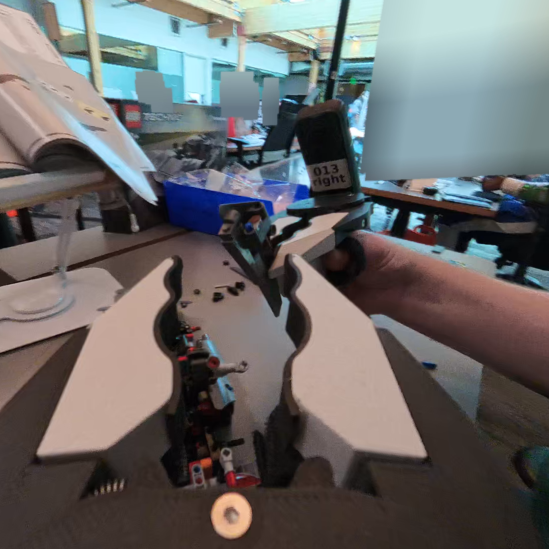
Where along the depth axis is point 536,411, counting from the camera? [centimetres] Just the number. -> 145.7
Where along the depth axis is point 52,53, counting from the camera? [centimetres] Just the number. -> 48.2
Work out how far point 507,296 is from the camera's viewpoint. [centimetres] Just the number. -> 33.5
Of point 341,184 and point 128,253, which has the smaller depth? -> point 341,184
